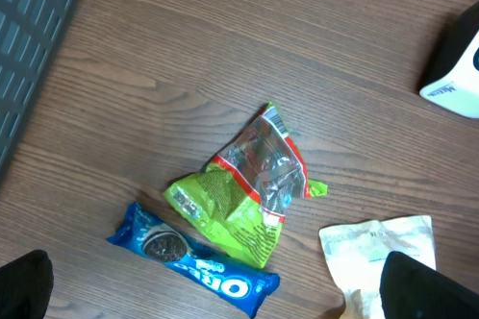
lateral correction for the packet at (359, 244) ... 184 mm right.
offset from gripper axis to the blue Oreo pack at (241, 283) ... 33 mm right, 201 mm down.
distance, fingertips to the snack bag at (233, 199) ... 252 mm.
the barcode at (271, 115) lateral offset from the fingertips ... 68 mm right.
end effector to the packet at (359, 244) axial ... 230 mm.
the blue Oreo pack forward offset from the jaw tips along the gripper's axis ... 175 mm.
remaining stroke from the jaw tips to the barcode at (271, 115) ... 272 mm.
